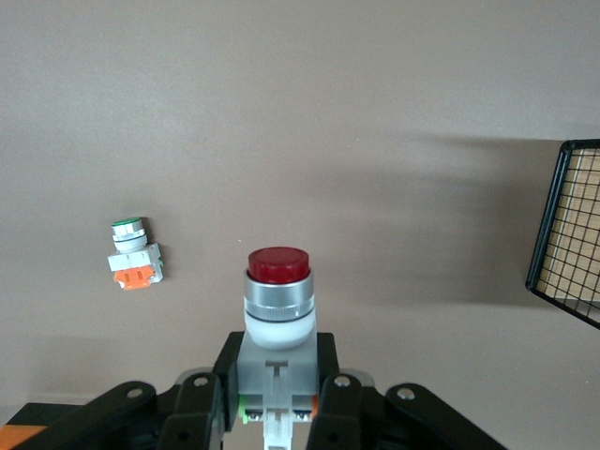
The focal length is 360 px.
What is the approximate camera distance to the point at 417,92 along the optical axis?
0.337 m

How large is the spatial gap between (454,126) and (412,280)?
6.27 inches

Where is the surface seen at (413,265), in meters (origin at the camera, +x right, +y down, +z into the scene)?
(0.115, 0.038, 0.376)

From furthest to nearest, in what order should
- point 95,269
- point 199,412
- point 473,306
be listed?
point 473,306 → point 95,269 → point 199,412

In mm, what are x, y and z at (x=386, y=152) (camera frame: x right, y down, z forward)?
(80, -74, 348)

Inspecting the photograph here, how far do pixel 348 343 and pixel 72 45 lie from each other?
0.384m

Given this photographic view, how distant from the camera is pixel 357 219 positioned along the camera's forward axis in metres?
0.361

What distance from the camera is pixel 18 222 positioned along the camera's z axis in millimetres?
342

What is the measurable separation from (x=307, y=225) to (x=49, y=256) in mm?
253

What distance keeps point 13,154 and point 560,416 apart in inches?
25.47

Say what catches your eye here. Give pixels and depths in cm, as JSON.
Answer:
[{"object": "dark red cap", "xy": [279, 264], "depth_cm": 13.1}]

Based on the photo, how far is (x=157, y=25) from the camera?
312 mm

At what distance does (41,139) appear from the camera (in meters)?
0.327

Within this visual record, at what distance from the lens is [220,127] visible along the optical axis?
0.334m

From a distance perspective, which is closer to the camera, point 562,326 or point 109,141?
point 109,141

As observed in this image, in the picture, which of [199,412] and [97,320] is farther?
[97,320]

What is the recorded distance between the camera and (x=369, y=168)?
35.1cm

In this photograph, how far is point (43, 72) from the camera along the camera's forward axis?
315mm
